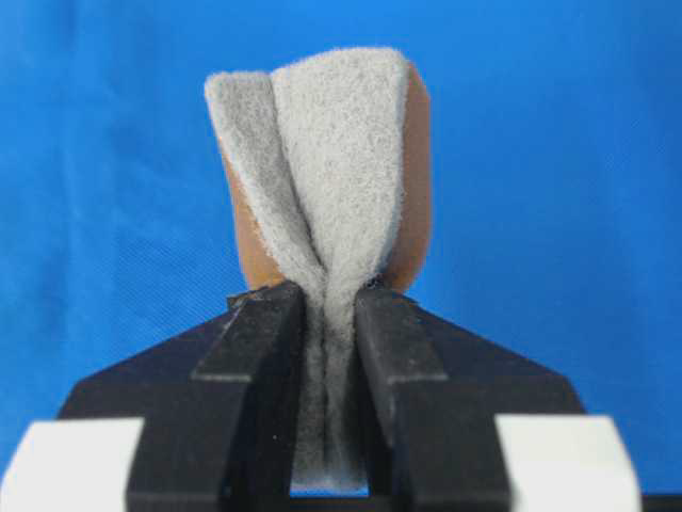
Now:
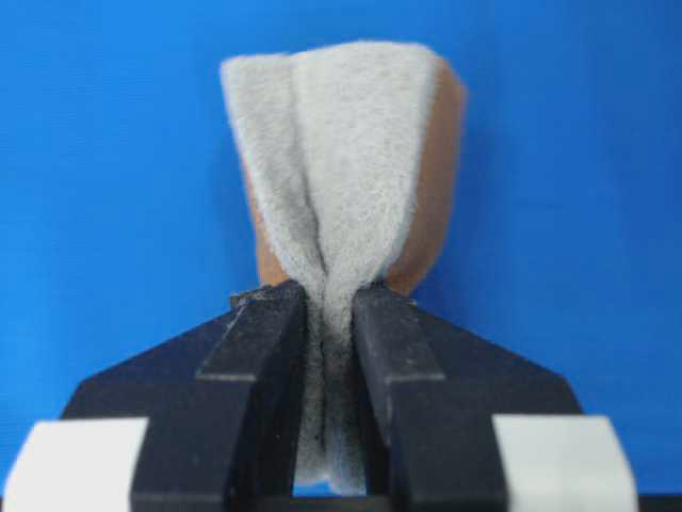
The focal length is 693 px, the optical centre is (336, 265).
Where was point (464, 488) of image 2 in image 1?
on the gripper
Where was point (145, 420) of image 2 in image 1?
on the gripper
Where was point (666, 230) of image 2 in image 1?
out of view
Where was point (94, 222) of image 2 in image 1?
hidden
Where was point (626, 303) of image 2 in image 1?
out of view
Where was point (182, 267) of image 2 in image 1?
hidden
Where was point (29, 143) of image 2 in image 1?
hidden
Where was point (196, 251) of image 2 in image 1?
hidden
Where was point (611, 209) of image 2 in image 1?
out of view
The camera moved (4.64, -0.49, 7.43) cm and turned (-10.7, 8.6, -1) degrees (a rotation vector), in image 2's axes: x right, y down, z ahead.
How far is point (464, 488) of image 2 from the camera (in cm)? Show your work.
Match in image 1: it moves with the camera, so can't triangulate
Depth by eye ≈ 6.5 cm
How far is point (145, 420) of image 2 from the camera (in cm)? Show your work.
Match in image 1: it moves with the camera, so can't triangulate
Depth by eye ≈ 7.4 cm
